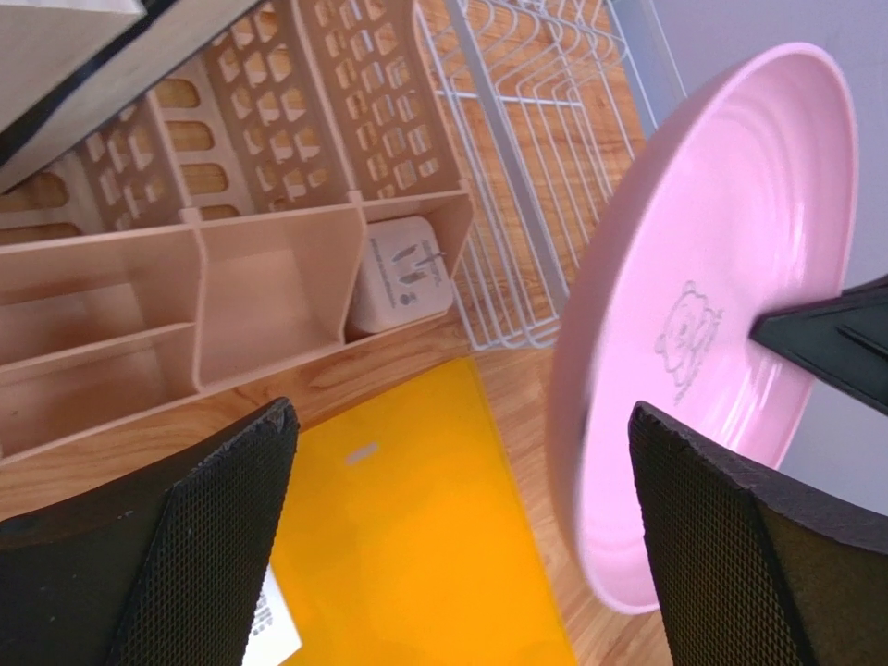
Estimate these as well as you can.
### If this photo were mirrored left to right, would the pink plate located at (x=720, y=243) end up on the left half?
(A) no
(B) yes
(B) yes

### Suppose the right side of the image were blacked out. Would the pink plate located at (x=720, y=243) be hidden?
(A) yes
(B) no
(A) yes

